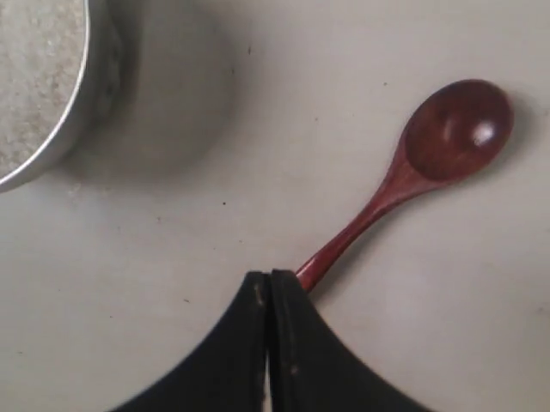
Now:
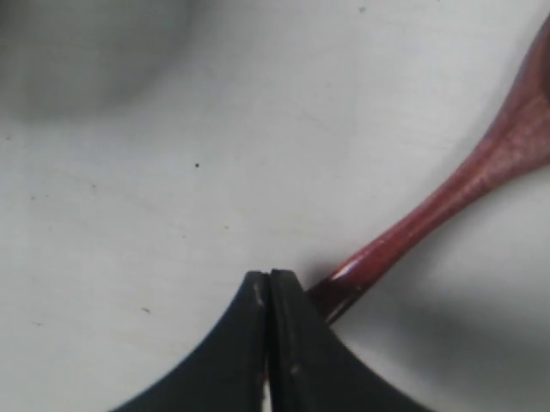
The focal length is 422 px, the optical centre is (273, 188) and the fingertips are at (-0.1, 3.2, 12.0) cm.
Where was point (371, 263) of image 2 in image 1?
[325, 257]
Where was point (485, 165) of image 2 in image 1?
[383, 199]
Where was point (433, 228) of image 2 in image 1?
[358, 235]
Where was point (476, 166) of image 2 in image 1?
[378, 200]
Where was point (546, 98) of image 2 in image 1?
[409, 163]
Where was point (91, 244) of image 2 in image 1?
[156, 256]
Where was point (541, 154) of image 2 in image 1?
[410, 192]
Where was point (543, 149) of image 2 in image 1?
[411, 189]
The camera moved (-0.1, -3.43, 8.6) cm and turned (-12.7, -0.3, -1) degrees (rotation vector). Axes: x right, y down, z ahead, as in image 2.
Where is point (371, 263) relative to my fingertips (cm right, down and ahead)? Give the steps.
Match in image 1: (325, 257)
Lens distortion: small
Corrected for the turn = (325, 257) rotated by (12.7, 0.3, 1) degrees = (326, 164)
Parallax in y = 164 - 263 = -99 px
Pixels from centre = 164 - 188 = -24 px
Depth = (focal length × move down - pixels from centre × move ahead) / parallax = (422 × (-3.43) - (-24) × 8.6) / (-99) = (-1447.46 - (-206.4)) / (-99) = -1241.06 / (-99) = 12.5 cm
Right of the camera = (x - centre x) × depth / focal length = (371 - 273) × 12.5 / 422 = 2.9 cm
Down from the camera = (y - centre y) × depth / focal length = (263 - 188) × 12.5 / 422 = 2.2 cm
From the fingertips = (right, down, depth) - fingertips = (2.9, 2.2, 12.5) - (-0.1, 3.2, 12.0) = (3.0, -1.0, 0.5) cm
Would the fingertips close on that exact spot? maybe
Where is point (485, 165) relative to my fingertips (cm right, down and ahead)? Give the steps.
Match in image 1: (383, 199)
Lens distortion: small
Corrected for the turn = (383, 199) rotated by (12.7, 0.3, 1) degrees = (388, 106)
Parallax in x = 388 - 485 = -97 px
Pixels from centre = 388 - 273 = 115 px
Depth = (focal length × move right - pixels from centre × move ahead) / parallax = (422 × (-0.1) - 115 × 8.6) / (-97) = (-42.2 - 989) / (-97) = -1031.2 / (-97) = 10.6 cm
Right of the camera = (x - centre x) × depth / focal length = (485 - 273) × 10.6 / 422 = 5.3 cm
Down from the camera = (y - centre y) × depth / focal length = (165 - 188) × 10.6 / 422 = -0.6 cm
From the fingertips = (right, down, depth) - fingertips = (5.3, -0.6, 10.6) - (-0.1, 3.2, 12.0) = (5.4, -3.8, -1.4) cm
Would the fingertips close on that exact spot? no
